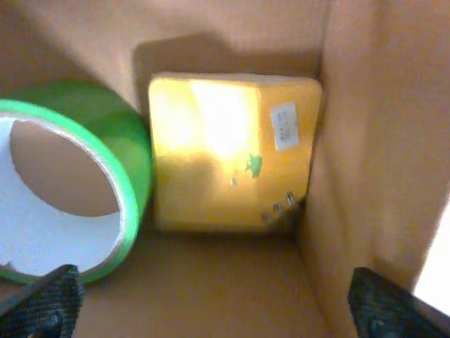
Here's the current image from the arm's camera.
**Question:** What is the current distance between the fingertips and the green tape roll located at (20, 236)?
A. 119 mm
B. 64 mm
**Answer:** A

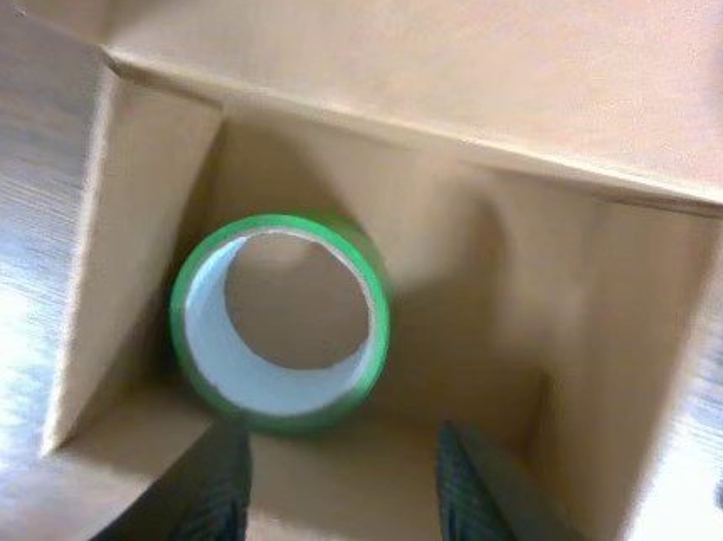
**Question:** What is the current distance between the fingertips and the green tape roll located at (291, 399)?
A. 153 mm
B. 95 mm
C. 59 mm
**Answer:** A

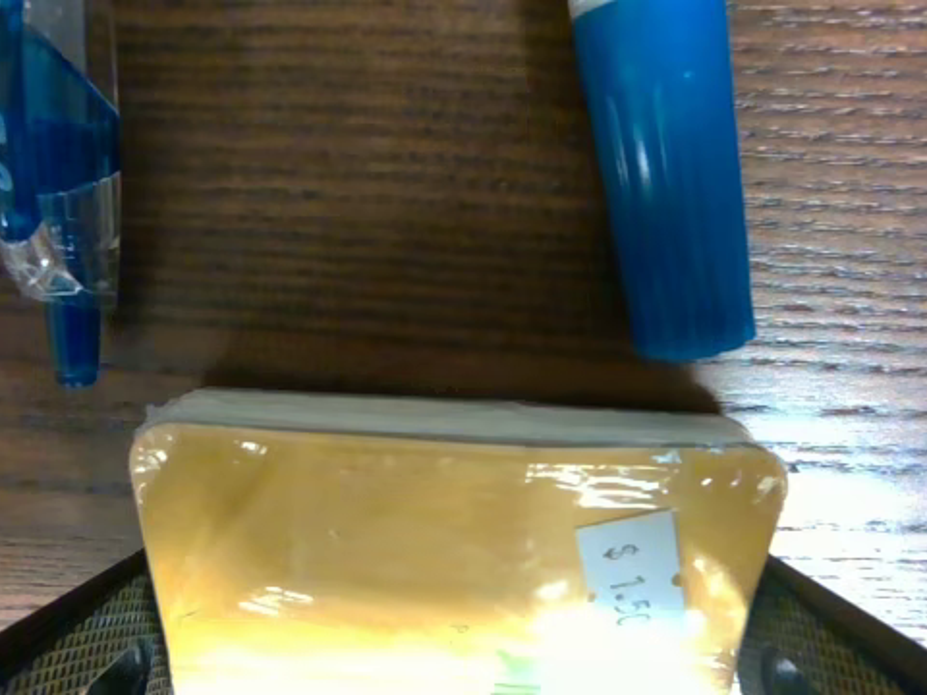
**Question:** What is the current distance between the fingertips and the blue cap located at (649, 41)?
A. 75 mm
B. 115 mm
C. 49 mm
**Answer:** A

